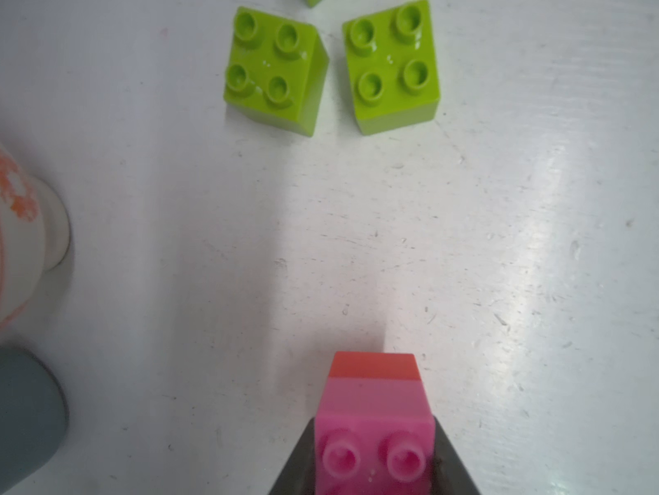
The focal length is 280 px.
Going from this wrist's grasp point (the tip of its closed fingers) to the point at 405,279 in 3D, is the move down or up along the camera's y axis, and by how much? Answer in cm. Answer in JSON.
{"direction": "up", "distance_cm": 4.3}

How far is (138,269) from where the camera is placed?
0.503 feet

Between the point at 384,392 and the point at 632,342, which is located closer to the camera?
the point at 384,392

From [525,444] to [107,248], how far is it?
8.94 inches

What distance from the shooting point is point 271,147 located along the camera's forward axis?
0.13 meters

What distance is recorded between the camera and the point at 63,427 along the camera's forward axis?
170 millimetres

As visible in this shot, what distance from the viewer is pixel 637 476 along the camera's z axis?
0.11 meters

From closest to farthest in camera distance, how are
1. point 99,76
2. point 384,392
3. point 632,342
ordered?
1. point 384,392
2. point 632,342
3. point 99,76

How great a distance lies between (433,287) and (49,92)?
203 millimetres

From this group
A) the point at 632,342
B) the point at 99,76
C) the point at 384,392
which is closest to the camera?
the point at 384,392

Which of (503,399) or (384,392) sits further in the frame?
(503,399)

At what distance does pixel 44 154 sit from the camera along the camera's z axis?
0.16 metres

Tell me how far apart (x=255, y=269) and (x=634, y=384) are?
0.18 metres

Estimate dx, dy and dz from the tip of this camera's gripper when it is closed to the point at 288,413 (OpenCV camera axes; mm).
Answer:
(-32, 24, 51)

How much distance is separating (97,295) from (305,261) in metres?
0.12

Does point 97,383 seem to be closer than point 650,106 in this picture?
No

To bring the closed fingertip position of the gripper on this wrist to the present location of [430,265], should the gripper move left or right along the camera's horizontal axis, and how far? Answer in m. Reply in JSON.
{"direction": "right", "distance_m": 0.035}

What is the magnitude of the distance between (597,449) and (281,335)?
0.516ft

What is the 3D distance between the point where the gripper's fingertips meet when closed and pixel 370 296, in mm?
51

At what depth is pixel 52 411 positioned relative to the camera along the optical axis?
0.17 metres

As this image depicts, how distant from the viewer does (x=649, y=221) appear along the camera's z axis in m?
0.10

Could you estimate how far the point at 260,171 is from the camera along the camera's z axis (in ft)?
0.44

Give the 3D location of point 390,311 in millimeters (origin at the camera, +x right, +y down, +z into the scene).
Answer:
(29, 28, 126)

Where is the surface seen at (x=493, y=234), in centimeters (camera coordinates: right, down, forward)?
(7.1, -0.5, 11.3)

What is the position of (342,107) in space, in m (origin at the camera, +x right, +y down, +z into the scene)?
(0.007, -0.056, 0.123)

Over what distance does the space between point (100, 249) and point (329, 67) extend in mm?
143

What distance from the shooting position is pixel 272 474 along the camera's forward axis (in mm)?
148
